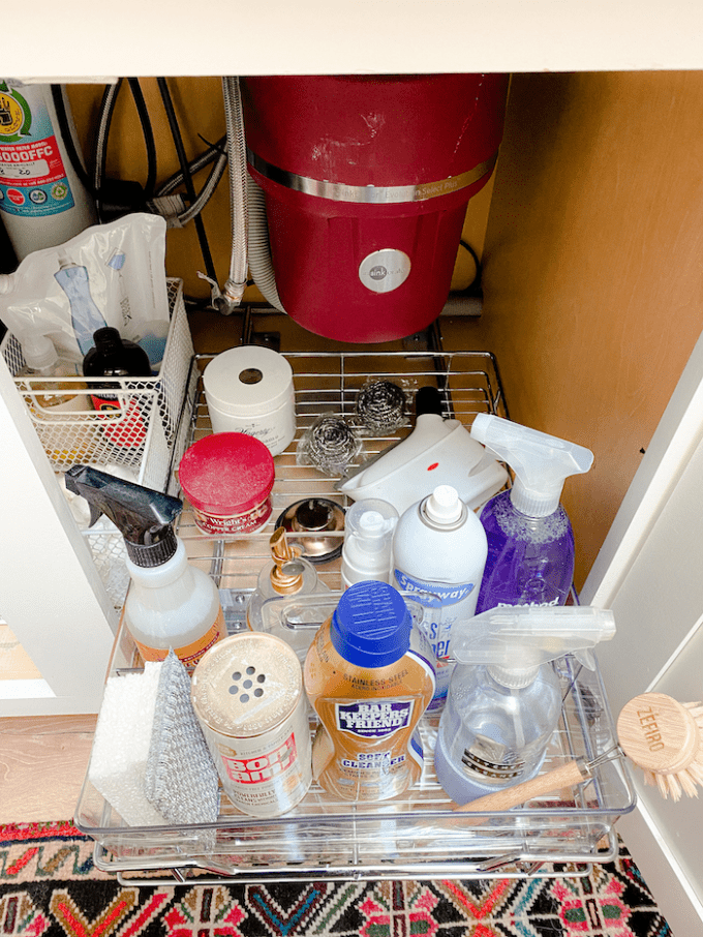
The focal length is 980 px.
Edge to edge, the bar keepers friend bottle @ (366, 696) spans 4 inches.
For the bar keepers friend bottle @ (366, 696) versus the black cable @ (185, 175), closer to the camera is the bar keepers friend bottle.
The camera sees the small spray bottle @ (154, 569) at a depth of 30 inches.
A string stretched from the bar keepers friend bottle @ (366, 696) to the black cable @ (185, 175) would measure 29 inches.
